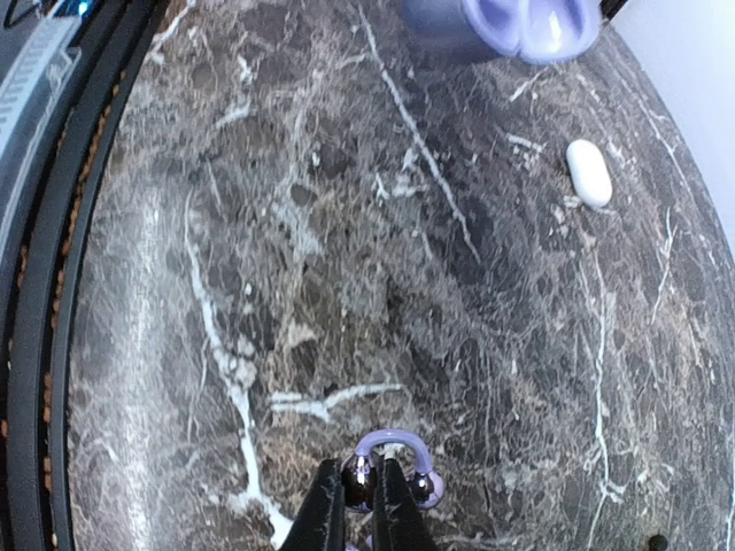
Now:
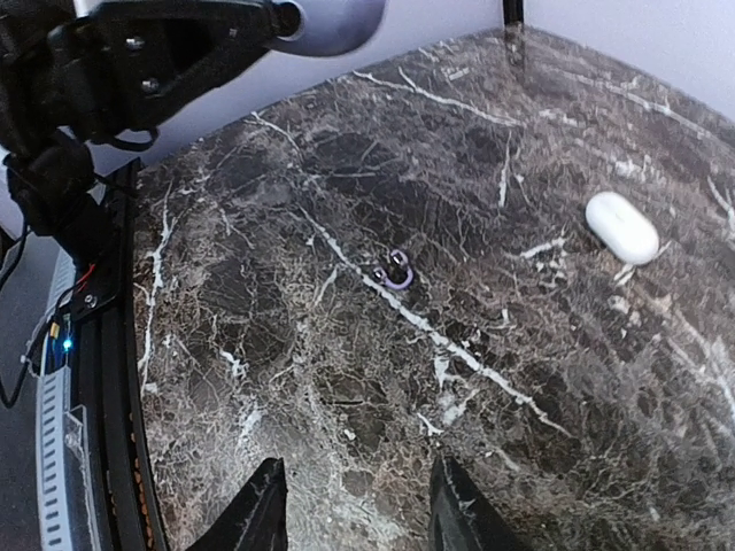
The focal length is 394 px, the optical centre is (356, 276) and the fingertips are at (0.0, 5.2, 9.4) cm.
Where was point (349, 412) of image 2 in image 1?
[323, 145]
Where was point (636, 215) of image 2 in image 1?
[605, 173]
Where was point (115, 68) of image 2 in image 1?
out of view
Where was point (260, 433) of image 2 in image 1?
[240, 123]
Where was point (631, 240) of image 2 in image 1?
[591, 181]
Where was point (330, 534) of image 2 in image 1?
[258, 223]
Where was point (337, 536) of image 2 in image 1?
[263, 227]
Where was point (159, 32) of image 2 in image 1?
out of view
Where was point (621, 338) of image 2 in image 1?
[548, 233]
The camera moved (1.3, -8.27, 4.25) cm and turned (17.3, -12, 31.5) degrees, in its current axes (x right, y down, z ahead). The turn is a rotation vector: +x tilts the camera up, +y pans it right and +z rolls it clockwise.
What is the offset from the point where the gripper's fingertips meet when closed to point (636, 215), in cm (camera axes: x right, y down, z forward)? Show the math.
Same point in image 1: (605, 173)
Lens distortion: too large to triangulate
Depth by eye ≈ 23.5 cm
Right of the camera ≈ 20.4 cm
Down from the camera ≈ -4.5 cm
Offset = (right, down, depth) - fingertips = (20.4, -4.5, 23.5) - (0.0, 5.2, 9.4) = (20.4, -9.7, 14.1) cm
Between the fingers? no
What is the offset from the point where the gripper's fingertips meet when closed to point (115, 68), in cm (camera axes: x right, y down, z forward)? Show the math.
Same point in image 1: out of view, so can't triangulate
Depth by eye ≈ 13.3 cm
Right of the camera ≈ -10.5 cm
Down from the camera ≈ -9.1 cm
Offset = (right, down, depth) - fingertips = (-10.5, -9.1, 13.3) - (0.0, 5.2, 9.4) = (-10.5, -14.3, 3.9) cm
Between the fingers? no
